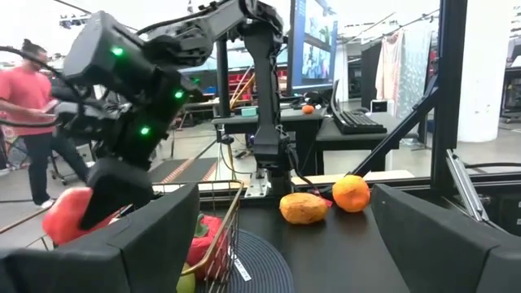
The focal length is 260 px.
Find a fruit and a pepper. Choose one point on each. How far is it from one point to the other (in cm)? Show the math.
Fruit: pixel (352, 194), depth ≈ 51.8 cm
Pepper: pixel (208, 223), depth ≈ 39.9 cm
Gap in the image plane ≈ 25.9 cm
Depth gap = 51.8 - 39.9 = 11.9 cm
Straight-line distance = √(gap in the image plane² + depth gap²) = √(25.9² + 11.9²) = 28.5 cm
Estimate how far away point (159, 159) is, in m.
3.81
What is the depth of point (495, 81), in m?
3.26
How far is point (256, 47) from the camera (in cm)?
52.0
